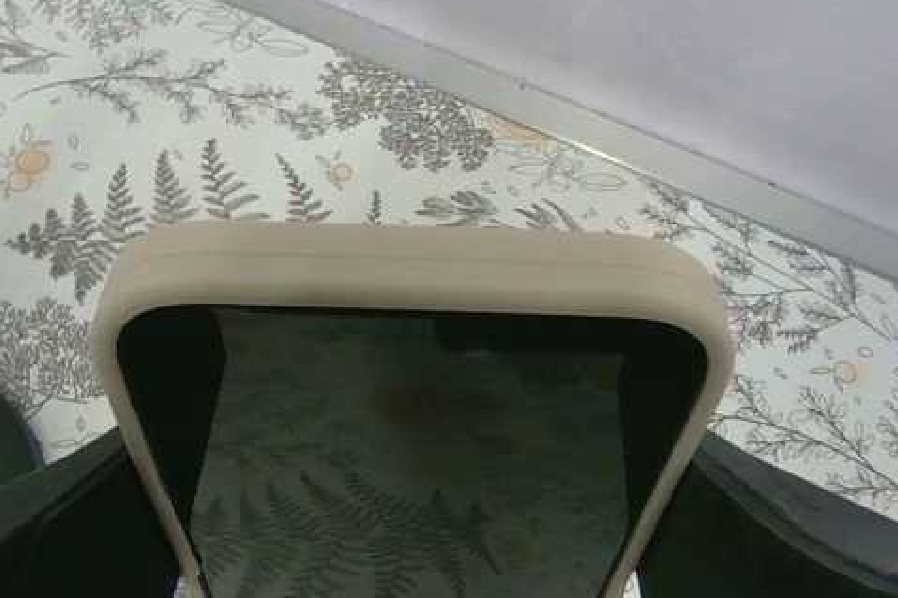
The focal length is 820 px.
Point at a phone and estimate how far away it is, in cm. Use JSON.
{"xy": [414, 398], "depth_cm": 9.7}
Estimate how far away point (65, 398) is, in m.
0.293
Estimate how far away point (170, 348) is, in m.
0.089
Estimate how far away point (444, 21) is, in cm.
36.6
